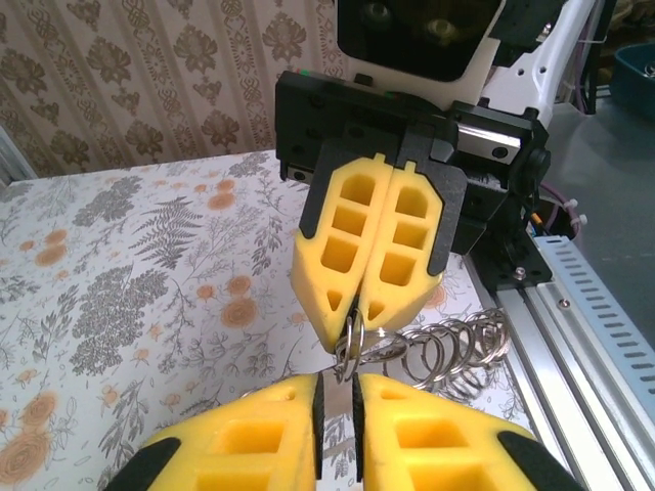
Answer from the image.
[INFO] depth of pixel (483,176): 17.0 cm.
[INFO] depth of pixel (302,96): 14.8 cm.
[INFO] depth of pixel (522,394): 33.9 cm.
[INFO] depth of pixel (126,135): 71.4 cm.
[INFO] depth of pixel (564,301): 39.4 cm.
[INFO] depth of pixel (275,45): 62.2 cm.
